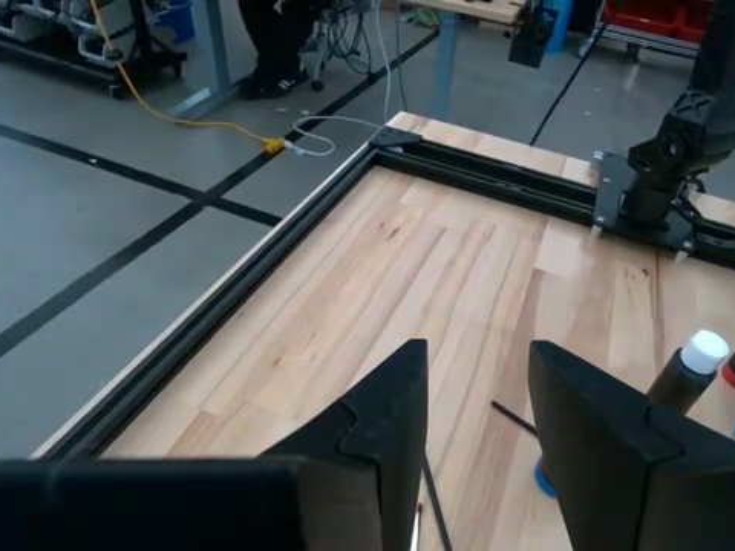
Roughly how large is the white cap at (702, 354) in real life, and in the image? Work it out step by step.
Real size ≈ 3.3 cm
Endpoints: (690, 370), (718, 335)
Size in pixels = √((718 − 690)² + (370 − 335)²) = 45 px
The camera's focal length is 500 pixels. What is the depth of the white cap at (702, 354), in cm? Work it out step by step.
Distance = focal length × real size ÷ size in pixels = 500 × 3.3 ÷ 45 = 36.7 cm
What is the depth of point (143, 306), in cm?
151.8
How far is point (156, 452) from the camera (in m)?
0.352
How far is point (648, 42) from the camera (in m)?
3.729
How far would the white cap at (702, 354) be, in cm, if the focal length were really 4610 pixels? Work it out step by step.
Distance = focal length × real size ÷ size in pixels = 4610 × 3.3 ÷ 45 = 338.1 cm
